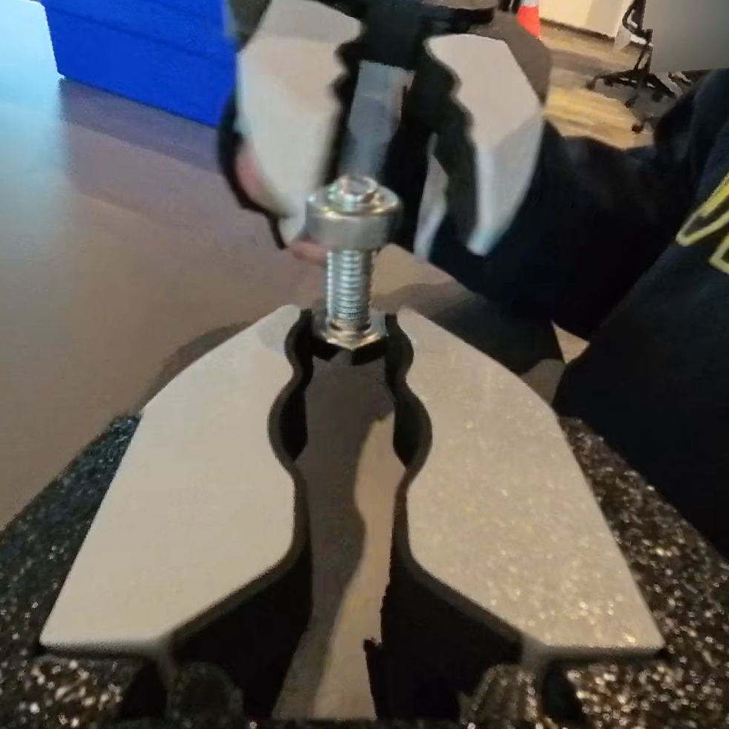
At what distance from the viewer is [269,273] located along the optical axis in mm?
328

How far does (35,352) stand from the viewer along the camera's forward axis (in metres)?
0.24

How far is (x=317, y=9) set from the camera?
175 mm

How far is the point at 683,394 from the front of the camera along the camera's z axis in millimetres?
195

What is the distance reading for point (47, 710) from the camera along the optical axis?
5.7 centimetres

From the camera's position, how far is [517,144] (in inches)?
5.57

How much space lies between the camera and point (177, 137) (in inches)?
17.48

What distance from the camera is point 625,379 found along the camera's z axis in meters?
0.23

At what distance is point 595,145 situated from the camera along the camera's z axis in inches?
12.94
